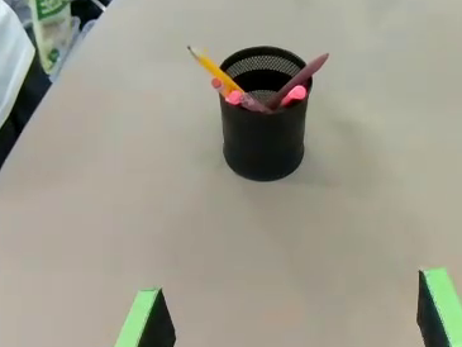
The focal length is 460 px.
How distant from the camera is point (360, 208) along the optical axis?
423 millimetres

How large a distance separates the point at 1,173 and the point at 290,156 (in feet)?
1.03

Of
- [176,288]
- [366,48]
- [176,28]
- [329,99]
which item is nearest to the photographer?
[176,288]

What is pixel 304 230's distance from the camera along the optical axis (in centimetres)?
41.5

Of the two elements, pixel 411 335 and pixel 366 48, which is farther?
pixel 366 48

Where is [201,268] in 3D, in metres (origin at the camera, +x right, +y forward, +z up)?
(-0.027, 0.402, -0.083)

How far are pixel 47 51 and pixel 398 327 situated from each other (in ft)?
5.74

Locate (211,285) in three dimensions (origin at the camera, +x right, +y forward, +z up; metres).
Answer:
(-0.018, 0.391, -0.097)

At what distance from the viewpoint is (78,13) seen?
2021 mm

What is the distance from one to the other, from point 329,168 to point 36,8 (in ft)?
5.37

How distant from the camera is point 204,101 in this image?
511 mm

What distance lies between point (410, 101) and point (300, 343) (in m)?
0.30

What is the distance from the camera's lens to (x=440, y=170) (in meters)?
0.44

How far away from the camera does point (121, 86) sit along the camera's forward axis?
1.744 feet

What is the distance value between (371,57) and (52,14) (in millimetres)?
1576

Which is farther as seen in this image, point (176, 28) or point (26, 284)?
point (176, 28)

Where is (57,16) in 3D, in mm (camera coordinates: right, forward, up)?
(-727, 1733, 637)

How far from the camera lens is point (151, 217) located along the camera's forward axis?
1.418ft

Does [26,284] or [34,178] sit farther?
[34,178]

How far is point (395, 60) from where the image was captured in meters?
0.53

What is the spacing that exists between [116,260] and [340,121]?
0.27m

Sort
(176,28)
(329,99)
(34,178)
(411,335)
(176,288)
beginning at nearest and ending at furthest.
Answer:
(411,335)
(176,288)
(34,178)
(329,99)
(176,28)

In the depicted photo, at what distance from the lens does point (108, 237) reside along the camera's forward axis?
1.390 feet
